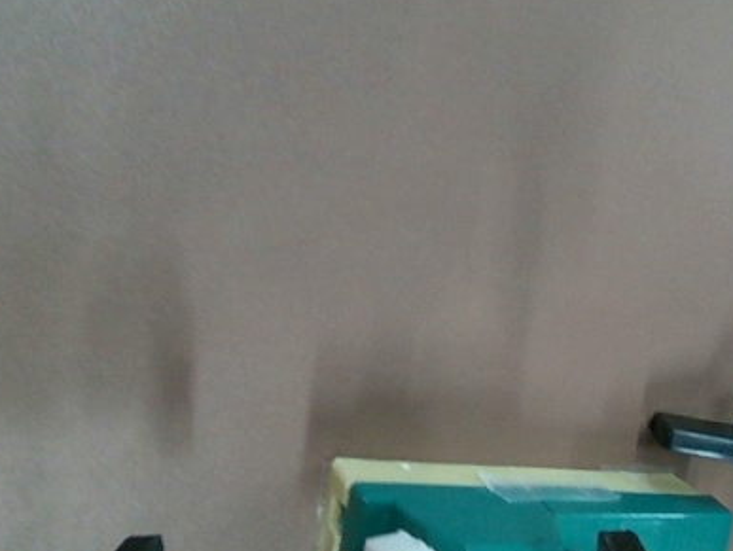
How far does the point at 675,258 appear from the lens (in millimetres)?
226

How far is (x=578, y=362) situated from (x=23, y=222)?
0.510 ft

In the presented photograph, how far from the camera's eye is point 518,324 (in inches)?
8.37

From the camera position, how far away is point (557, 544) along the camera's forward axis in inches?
6.84

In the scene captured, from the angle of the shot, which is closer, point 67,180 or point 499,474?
point 67,180

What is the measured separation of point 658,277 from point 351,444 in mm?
109

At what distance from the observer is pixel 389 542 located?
0.163m

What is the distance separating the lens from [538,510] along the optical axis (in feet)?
0.622

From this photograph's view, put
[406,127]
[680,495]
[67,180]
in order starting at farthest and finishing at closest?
1. [680,495]
2. [406,127]
3. [67,180]

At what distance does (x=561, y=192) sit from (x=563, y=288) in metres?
0.029

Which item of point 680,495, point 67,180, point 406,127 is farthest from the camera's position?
point 680,495

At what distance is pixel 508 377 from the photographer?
21.5 centimetres

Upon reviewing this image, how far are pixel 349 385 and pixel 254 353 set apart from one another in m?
0.027

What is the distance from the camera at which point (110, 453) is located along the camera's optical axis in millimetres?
184

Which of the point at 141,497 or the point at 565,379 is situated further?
the point at 565,379

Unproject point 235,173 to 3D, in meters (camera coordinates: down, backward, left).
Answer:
(-0.025, -0.183, 0.032)

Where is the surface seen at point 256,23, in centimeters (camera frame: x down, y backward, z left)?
(-6.0, -17.8, 2.6)

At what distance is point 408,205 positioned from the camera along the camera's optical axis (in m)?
0.197

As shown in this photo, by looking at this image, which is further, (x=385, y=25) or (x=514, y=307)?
(x=514, y=307)

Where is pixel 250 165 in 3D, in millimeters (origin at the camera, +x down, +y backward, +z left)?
(-27, -183, 28)

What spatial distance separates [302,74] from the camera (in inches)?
7.22

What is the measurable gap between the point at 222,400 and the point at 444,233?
7.3 cm

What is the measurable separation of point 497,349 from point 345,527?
66 mm
